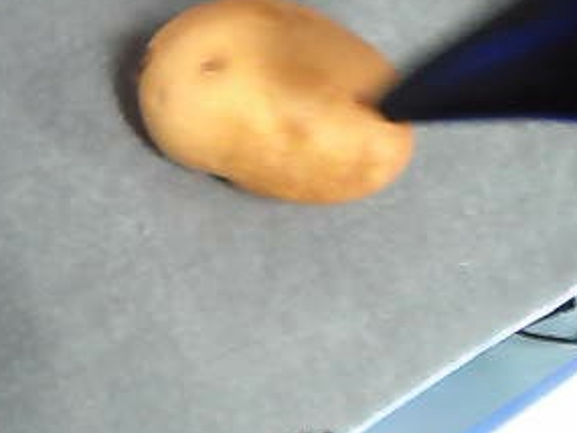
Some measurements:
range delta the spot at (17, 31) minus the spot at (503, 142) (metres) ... -0.083
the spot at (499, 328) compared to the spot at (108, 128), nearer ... spot at (108, 128)
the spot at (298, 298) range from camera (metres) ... 0.328
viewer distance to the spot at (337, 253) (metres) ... 0.340
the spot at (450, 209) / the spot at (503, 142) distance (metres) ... 0.045
